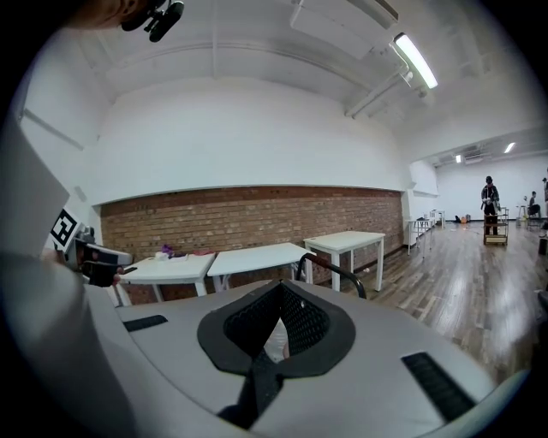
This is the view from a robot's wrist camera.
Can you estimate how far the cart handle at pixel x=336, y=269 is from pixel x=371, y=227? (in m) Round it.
2.03

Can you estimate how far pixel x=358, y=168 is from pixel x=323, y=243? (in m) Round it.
1.38

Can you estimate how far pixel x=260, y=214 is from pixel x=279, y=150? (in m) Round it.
0.76

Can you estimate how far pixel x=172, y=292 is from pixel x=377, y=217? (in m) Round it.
3.28

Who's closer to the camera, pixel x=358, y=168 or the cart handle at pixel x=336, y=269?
cart handle at pixel x=336, y=269

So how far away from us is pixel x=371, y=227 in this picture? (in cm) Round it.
201

